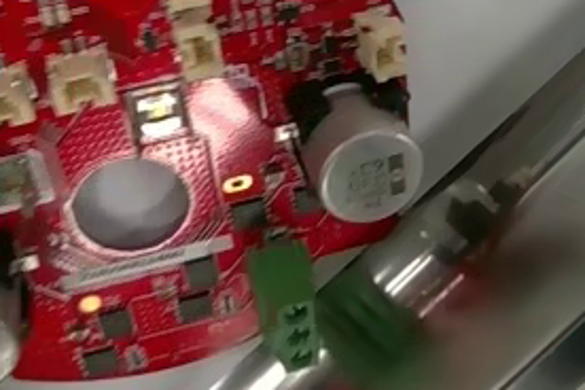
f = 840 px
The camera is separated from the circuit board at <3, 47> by 0.11 metres.
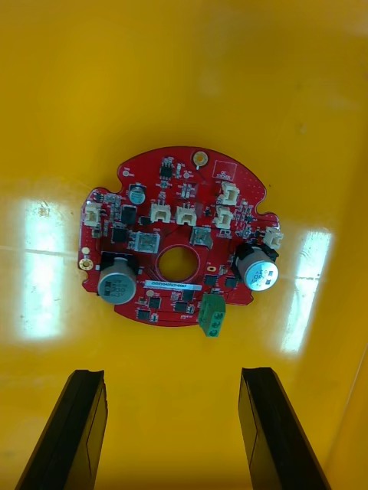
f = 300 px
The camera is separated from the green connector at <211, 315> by 0.14 metres.
